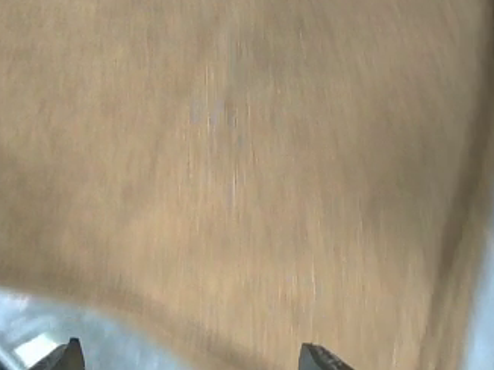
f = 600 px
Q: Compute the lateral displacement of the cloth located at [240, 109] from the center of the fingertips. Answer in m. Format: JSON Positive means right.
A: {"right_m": 0.016}
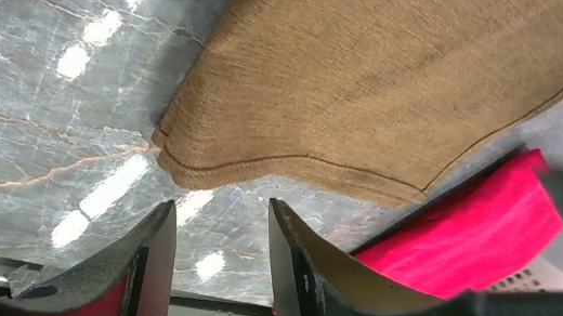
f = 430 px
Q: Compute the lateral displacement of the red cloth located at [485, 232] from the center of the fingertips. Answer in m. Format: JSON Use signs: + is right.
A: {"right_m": 0.221}
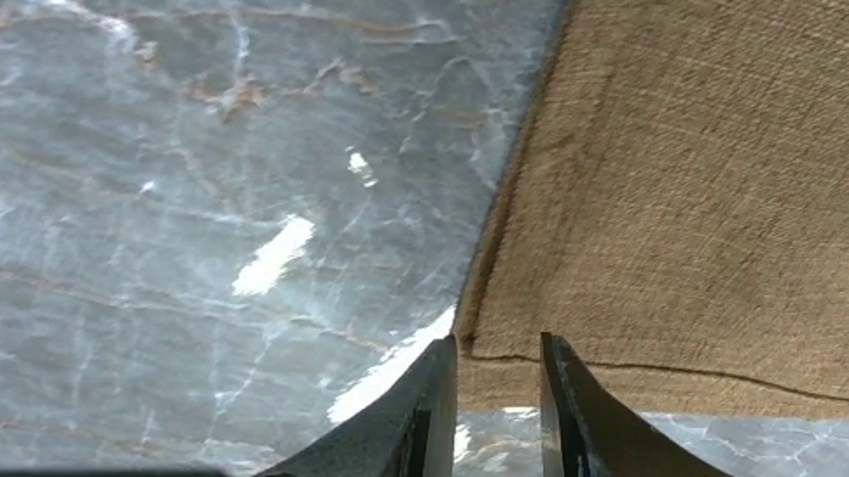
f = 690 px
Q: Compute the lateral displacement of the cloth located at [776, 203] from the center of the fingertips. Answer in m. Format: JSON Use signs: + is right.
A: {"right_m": 0.059}
